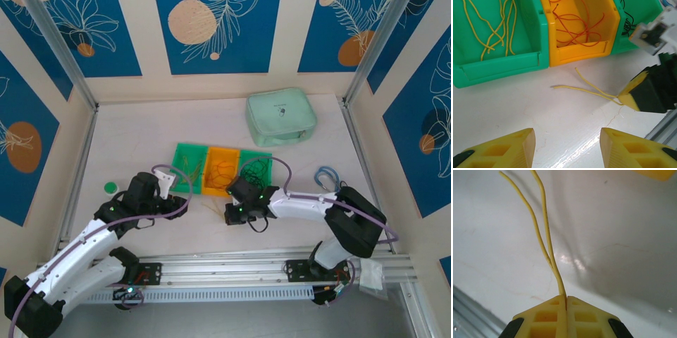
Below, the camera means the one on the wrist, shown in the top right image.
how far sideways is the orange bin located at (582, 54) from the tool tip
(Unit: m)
0.026 meters to the right
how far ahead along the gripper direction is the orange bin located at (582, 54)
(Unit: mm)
155 millimeters
